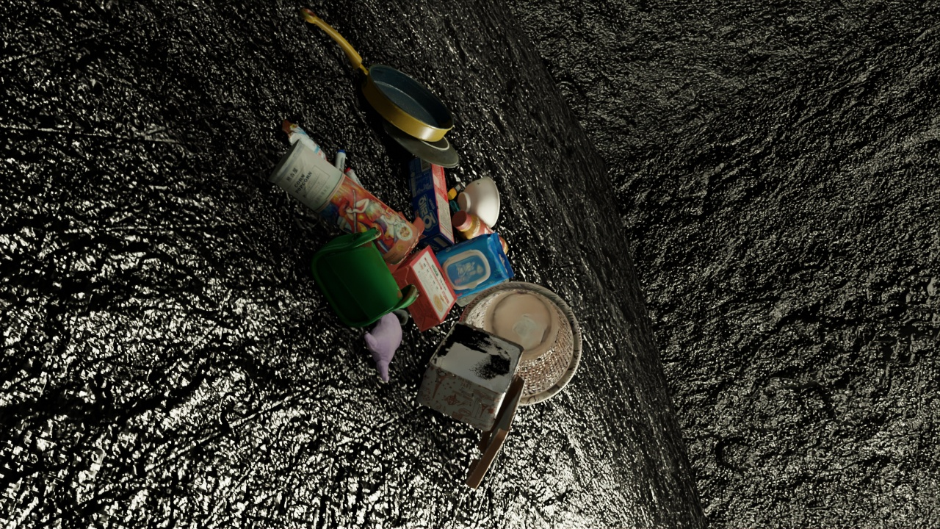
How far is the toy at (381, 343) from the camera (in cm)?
100.2
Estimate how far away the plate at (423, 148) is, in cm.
136.0
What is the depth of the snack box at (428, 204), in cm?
132.5
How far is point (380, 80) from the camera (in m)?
1.257
